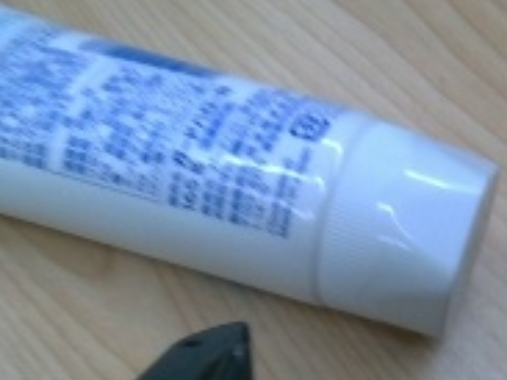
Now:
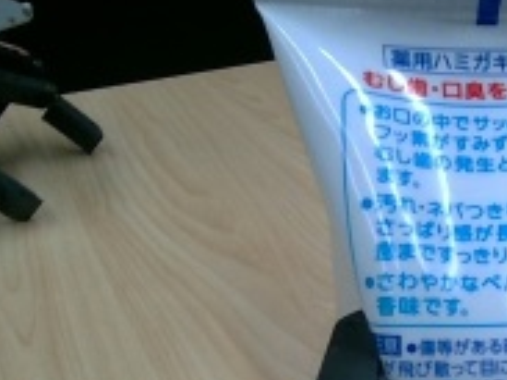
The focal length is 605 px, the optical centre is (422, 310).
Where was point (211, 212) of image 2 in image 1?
out of view
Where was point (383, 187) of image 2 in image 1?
moved
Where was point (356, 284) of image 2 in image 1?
moved
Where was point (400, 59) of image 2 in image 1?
moved
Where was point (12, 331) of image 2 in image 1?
out of view
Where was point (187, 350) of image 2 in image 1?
out of view
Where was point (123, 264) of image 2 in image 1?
out of view
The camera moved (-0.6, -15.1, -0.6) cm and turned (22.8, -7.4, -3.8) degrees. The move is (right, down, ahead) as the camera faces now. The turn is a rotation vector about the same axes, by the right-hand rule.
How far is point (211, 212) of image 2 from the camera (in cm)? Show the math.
Match in image 1: out of view, so can't triangulate
Estimated depth ≈ 42.1 cm
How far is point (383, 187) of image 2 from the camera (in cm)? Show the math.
Match in image 1: it moved, so can't triangulate
Estimated depth ≈ 8.0 cm
